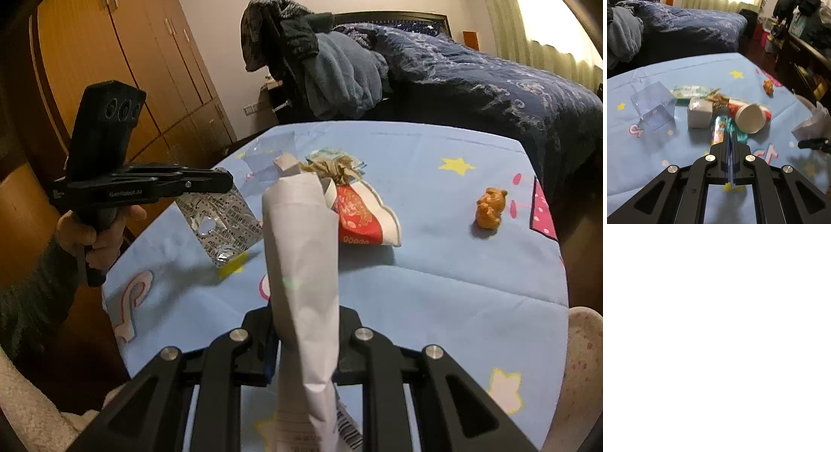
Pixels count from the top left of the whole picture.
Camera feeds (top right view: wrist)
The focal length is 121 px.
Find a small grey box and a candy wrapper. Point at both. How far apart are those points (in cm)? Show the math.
Small grey box: pixel (700, 113), depth ≈ 17.6 cm
Candy wrapper: pixel (718, 129), depth ≈ 19.9 cm
Offset across the image ≈ 3.8 cm
Depth offset = 19.9 − 17.6 = 2.3 cm
Straight-line distance = √(offset across the image² + depth offset²) = √(3.8² + 2.3²) = 4.4 cm
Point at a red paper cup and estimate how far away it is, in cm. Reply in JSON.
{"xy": [750, 117], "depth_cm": 19.9}
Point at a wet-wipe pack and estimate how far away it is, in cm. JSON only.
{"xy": [690, 91], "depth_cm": 24.2}
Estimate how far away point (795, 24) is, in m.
1.048
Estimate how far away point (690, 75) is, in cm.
31.1
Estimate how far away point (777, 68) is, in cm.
158.5
